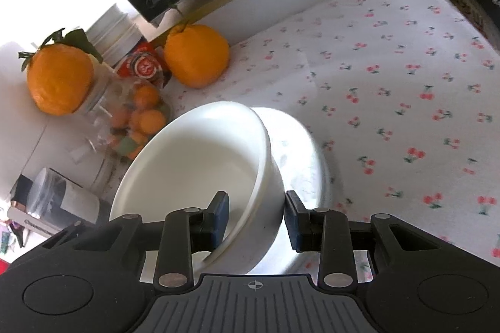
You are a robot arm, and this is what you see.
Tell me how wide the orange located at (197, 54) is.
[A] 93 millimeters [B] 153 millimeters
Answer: A
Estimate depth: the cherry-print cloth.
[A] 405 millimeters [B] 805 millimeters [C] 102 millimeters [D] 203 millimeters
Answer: D
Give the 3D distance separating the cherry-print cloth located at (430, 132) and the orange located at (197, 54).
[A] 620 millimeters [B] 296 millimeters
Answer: B
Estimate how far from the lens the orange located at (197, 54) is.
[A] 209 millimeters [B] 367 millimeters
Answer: B
